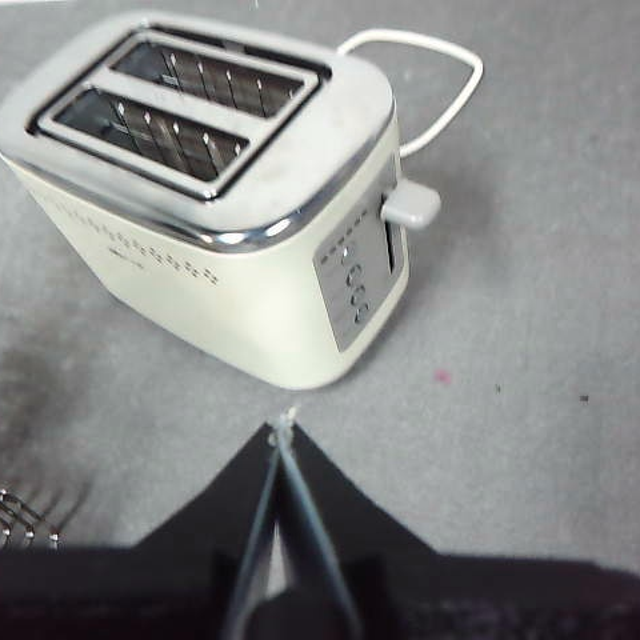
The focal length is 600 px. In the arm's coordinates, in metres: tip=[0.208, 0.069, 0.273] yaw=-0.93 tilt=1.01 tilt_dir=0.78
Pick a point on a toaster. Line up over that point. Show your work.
Toaster: at (215, 187)
Where the gripper would land: (383, 634)
Offset right in the image ≈ -0.058 m
Offset up in the image ≈ 0.180 m
Image right, in the arm's axes = (cos(yaw), sin(yaw)) = (cos(-0.93), sin(-0.93)) = (0.598, -0.802)
Image up, in the arm's axes = (-sin(yaw), cos(yaw)) = (0.802, 0.598)
Move = offset right × image right + offset up × image up = -0.058 × (0.598, -0.802) + 0.180 × (0.802, 0.598) = (0.110, 0.154) m
New position = tip + move = (0.208, 0.069) + (0.110, 0.154) = (0.318, 0.223) m
Length of the move = √(0.110² + 0.154²) = 0.189 m
Lined up already (within 0.02 m)? 0.189 ≥ 0.02, so no
